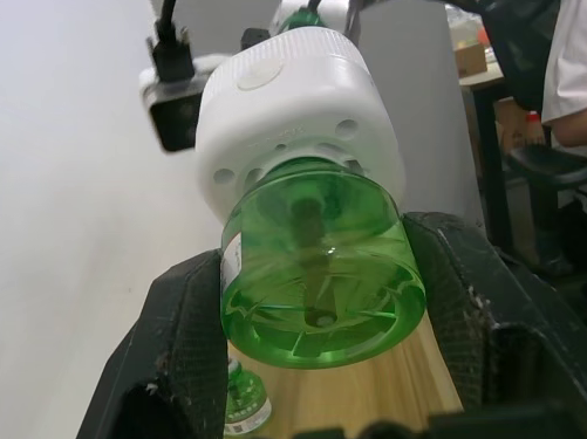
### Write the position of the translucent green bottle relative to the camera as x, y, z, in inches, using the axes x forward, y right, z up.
(3.7, 0.6, -0.6)

